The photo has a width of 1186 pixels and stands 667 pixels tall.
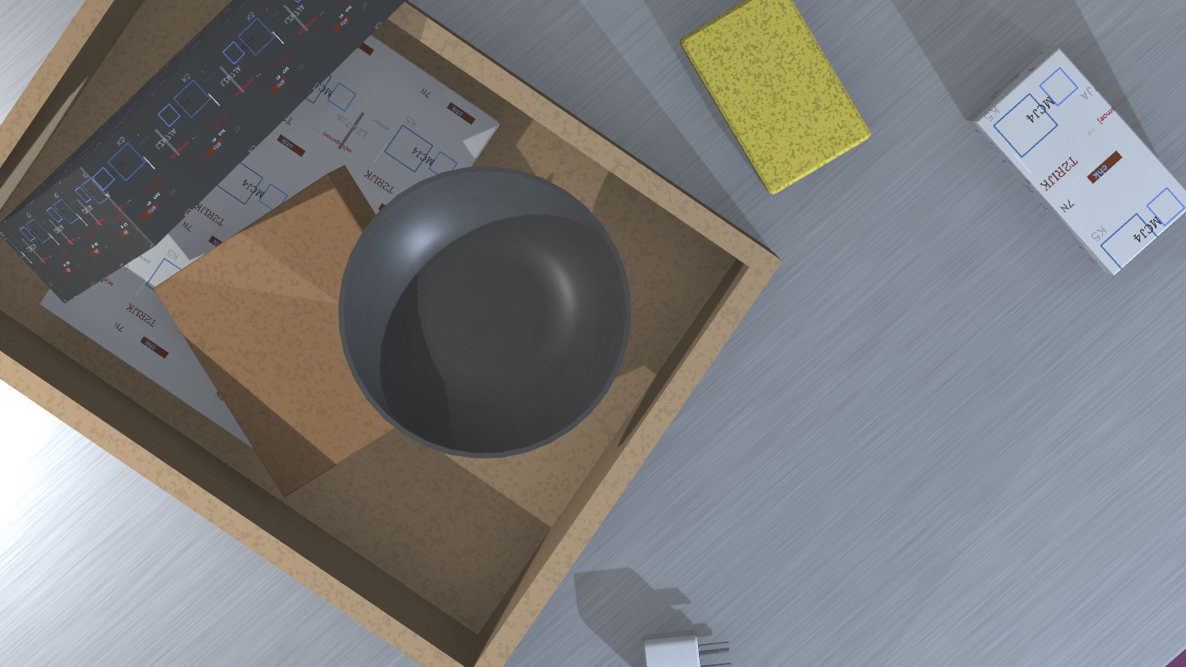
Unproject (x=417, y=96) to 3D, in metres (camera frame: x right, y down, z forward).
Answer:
(-0.103, -0.139, 2.748)

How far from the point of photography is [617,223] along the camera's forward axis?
109.42 inches

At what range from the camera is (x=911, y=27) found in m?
2.776

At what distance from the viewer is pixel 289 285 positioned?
269.7 cm

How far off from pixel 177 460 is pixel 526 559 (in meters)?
0.242

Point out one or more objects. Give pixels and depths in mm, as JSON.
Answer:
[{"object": "plug", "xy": [679, 650], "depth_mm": 2765}, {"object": "sponge", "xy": [775, 90], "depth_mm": 2751}]

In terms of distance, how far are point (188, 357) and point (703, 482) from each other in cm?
31.3

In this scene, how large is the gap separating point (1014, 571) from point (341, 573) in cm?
41.4

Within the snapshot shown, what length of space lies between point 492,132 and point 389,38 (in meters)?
0.086

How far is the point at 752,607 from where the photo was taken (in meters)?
2.796

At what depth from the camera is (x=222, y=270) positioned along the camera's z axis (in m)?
2.711

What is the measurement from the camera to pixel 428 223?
2.658 m

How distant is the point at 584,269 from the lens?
265.7 cm

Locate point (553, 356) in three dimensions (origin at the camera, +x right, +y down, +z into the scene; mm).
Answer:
(-22, 13, 2667)

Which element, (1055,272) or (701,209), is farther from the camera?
(1055,272)

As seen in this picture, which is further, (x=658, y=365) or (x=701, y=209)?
(x=658, y=365)

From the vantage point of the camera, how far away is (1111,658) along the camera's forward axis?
2798 millimetres
